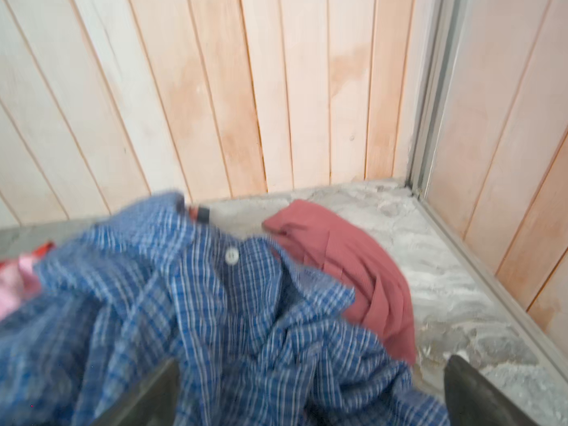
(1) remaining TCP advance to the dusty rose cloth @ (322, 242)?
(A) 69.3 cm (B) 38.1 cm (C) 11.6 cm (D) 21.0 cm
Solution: D
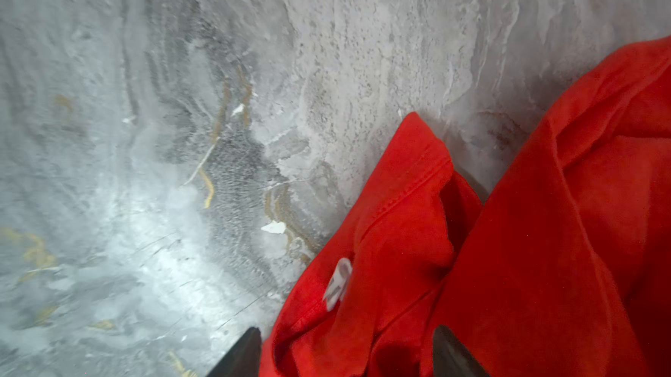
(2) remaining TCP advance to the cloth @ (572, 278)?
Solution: 1.1 cm
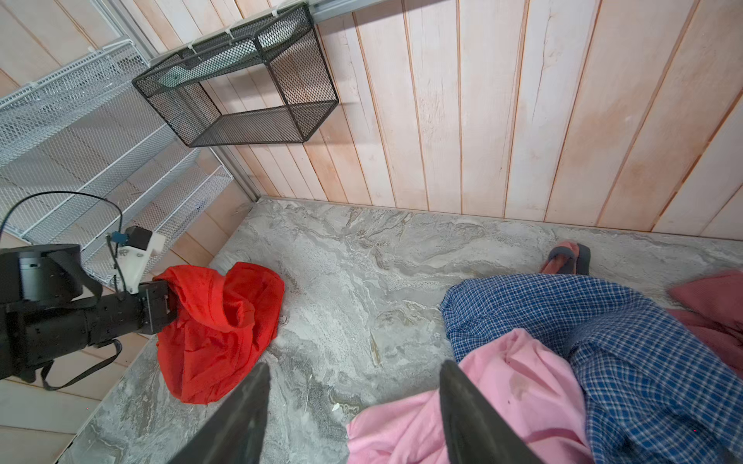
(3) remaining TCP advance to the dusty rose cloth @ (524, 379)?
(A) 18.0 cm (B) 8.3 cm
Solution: B
